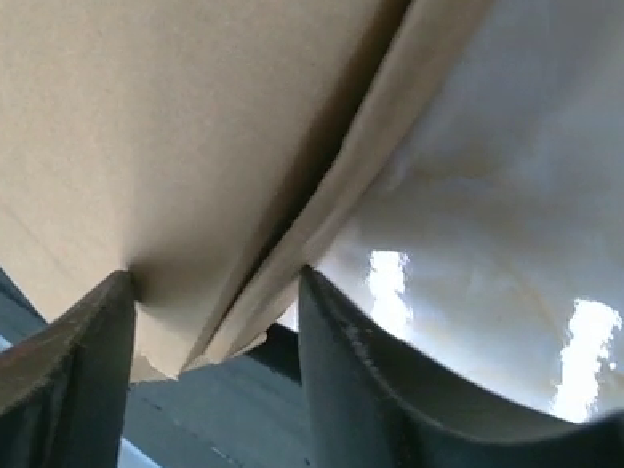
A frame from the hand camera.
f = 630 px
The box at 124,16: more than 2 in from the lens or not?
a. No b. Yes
b.

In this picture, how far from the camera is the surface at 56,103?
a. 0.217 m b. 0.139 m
b.

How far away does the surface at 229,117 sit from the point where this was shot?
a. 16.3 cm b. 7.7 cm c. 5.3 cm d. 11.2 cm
d.

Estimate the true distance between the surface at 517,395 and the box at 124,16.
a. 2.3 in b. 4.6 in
b.

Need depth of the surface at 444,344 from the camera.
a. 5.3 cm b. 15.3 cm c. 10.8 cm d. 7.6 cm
b.

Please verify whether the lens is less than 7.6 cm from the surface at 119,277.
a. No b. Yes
a.

